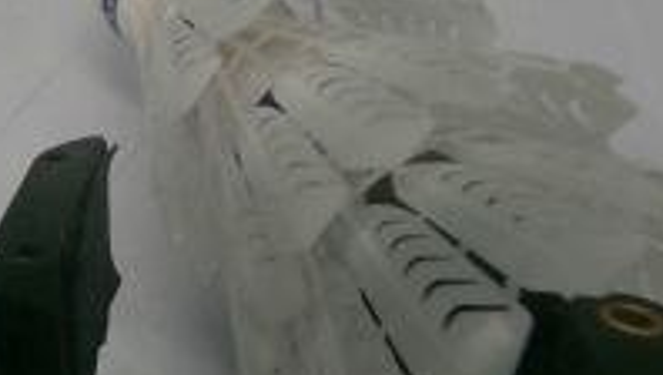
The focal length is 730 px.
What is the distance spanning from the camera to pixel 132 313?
5.22 inches

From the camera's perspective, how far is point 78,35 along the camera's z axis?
163mm

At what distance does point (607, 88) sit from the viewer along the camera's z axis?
0.153 meters

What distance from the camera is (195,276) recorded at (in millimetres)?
136

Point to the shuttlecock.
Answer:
[343,165]

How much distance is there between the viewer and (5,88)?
0.157 metres

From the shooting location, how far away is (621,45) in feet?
0.523

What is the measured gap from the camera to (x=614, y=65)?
0.515 feet

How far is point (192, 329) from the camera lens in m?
0.131
